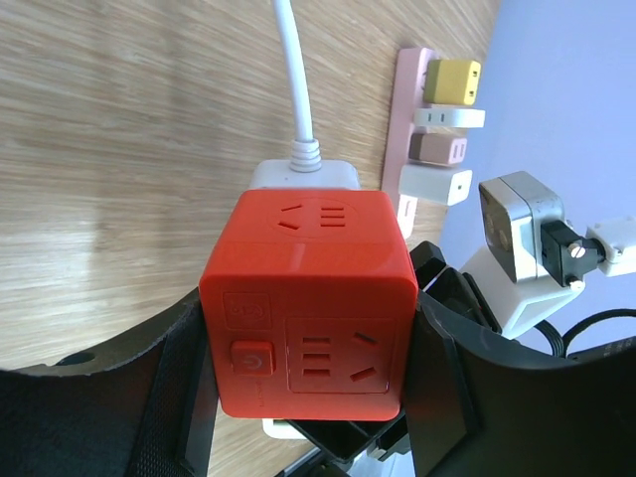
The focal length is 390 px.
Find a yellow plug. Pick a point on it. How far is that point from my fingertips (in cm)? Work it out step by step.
Where the fingertips would meet: at (310, 288), depth ≈ 14.9 cm
Yellow plug: at (451, 79), depth ≈ 37.2 cm
Ahead = object depth − fingertip depth = 37.2 − 14.9 = 22.3 cm
Right of the fingertips ≈ 13.1 cm
Down from the fingertips ≈ -17.3 cm
Total distance = √(ahead² + right² + down²) = √(22.3² + 13.1² + (-17.3)²) = 31.1 cm
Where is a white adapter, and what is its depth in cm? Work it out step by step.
Pixel: (444, 186)
Edges: (399, 180), (469, 188)
Apparent size = √((469 − 399)² + (188 − 180)²) = 70 px
Actual size ≈ 7.2 cm
Depth = focal length × actual size / apparent size = 390 × 7.2 / 70 = 40.1 cm
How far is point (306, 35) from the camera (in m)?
0.286
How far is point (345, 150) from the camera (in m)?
0.361
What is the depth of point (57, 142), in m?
0.181
